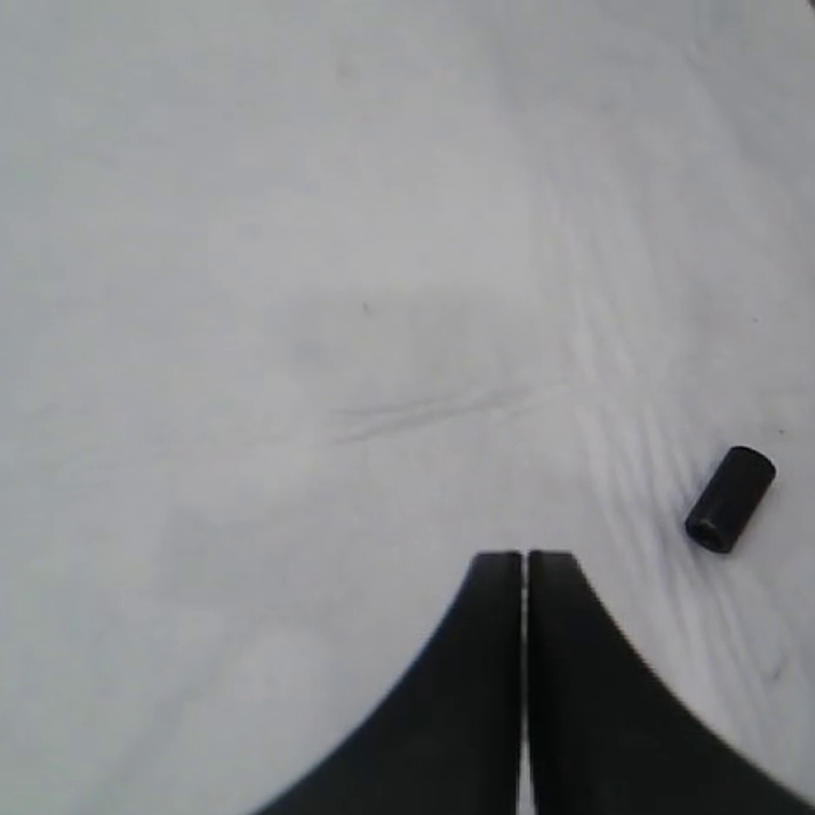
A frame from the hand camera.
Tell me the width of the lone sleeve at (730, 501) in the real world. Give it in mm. The lone sleeve at (730, 501) is roughly 17 mm across.
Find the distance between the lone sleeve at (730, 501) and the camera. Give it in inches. The estimated depth of the lone sleeve at (730, 501) from the camera is 11.2 in.
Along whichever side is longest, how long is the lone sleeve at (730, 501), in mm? The longest measurement of the lone sleeve at (730, 501) is around 37 mm.
